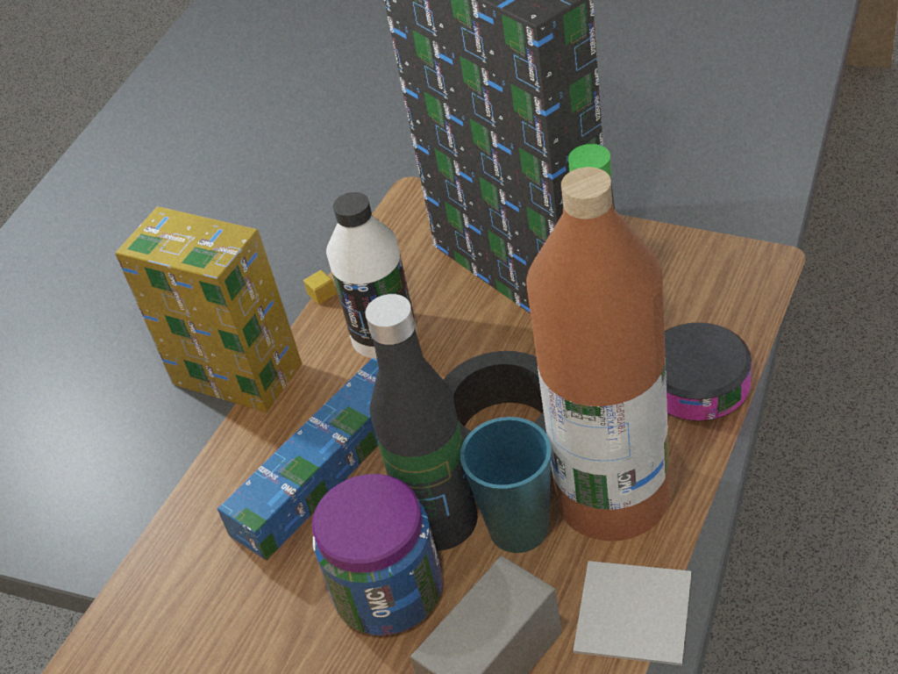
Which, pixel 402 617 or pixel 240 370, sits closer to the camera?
pixel 402 617

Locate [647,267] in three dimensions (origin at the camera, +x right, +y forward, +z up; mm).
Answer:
(126, 805, 44)

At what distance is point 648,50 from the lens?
140.5cm

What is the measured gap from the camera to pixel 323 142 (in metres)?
1.372

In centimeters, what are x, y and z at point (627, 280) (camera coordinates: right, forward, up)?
(11.1, 79.3, 3.5)

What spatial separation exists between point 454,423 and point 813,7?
2.560 feet

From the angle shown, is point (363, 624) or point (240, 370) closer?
point (363, 624)

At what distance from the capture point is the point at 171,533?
3.371 feet

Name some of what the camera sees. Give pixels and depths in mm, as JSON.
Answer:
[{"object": "bottle", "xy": [418, 424], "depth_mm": 877}, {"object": "tile", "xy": [633, 613], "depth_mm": 912}]

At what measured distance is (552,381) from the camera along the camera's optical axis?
2.819ft

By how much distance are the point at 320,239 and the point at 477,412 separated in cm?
29.0

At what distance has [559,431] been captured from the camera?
35.18 inches

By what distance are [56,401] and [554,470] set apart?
0.482 meters

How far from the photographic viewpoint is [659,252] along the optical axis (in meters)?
1.176

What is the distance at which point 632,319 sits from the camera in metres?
0.801

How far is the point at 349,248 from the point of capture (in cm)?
105.2

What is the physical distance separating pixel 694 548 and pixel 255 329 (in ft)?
1.298

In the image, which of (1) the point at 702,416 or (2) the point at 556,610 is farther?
(1) the point at 702,416
